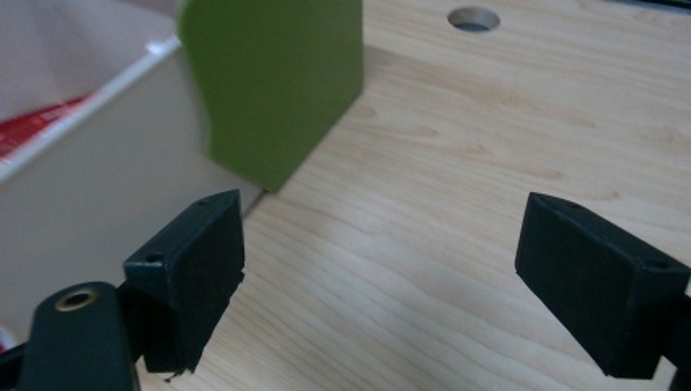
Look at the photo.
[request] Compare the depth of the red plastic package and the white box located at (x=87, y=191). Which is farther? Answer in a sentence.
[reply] For the red plastic package versus the white box located at (x=87, y=191), the deeper object is the red plastic package.
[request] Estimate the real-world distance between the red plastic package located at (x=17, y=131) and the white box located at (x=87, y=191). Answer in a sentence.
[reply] From the red plastic package located at (x=17, y=131) to the white box located at (x=87, y=191) it is 10.9 cm.
